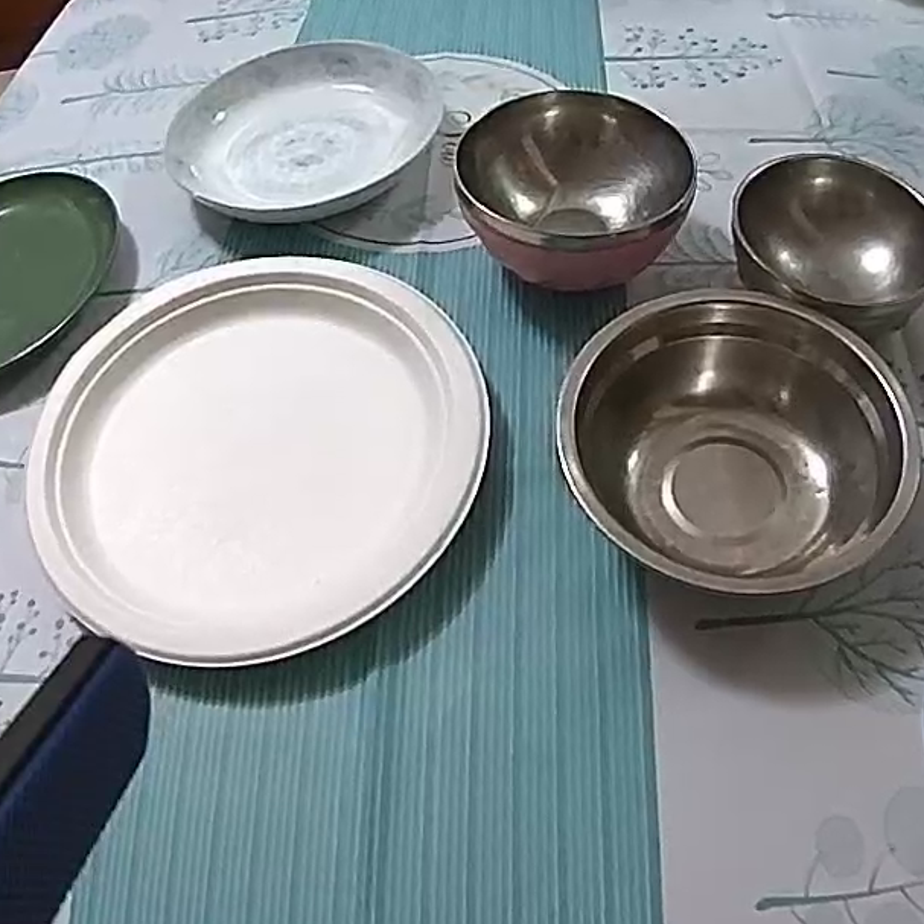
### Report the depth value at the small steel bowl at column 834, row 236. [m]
Roughly 0.461 meters

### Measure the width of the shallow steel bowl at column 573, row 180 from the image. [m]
Roughly 0.117 meters

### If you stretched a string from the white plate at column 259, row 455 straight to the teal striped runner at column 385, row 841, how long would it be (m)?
Roughly 0.188 meters

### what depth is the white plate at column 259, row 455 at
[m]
Roughly 0.421 meters

